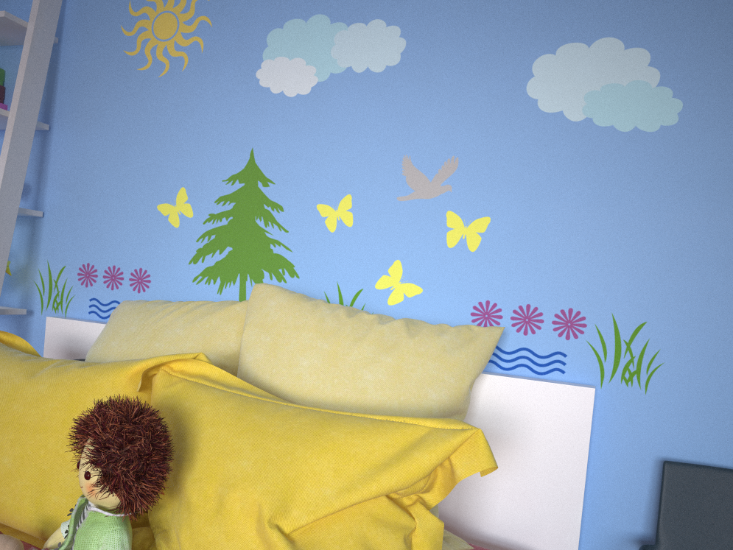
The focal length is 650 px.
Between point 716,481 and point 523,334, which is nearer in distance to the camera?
point 716,481

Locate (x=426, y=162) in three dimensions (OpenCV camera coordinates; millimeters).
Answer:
(152, -282, 1655)

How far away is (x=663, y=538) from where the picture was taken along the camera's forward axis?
1.33 meters

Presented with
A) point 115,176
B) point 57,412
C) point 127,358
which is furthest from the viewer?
point 115,176

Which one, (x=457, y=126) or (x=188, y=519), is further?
(x=457, y=126)

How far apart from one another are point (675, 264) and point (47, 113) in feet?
6.10

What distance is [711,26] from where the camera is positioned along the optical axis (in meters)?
1.46

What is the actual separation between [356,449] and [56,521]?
558 mm

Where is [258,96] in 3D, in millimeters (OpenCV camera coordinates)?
(-298, -489, 1825)

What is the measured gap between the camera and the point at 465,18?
164cm

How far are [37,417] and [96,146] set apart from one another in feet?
3.52

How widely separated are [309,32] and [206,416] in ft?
3.69

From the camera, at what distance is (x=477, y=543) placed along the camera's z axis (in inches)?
58.2

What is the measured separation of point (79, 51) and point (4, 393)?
48.3 inches

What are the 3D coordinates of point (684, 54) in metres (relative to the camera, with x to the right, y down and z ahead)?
(0.70, -0.49, 1.47)

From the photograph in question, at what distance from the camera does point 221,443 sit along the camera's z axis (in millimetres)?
1043

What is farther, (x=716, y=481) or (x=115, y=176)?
(x=115, y=176)

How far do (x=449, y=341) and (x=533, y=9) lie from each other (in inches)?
32.4

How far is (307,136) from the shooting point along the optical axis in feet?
5.80

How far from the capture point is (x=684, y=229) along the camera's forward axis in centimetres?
145

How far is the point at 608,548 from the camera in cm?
146

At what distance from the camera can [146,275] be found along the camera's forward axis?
192cm

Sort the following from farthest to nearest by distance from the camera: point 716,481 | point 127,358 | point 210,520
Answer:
point 127,358, point 716,481, point 210,520
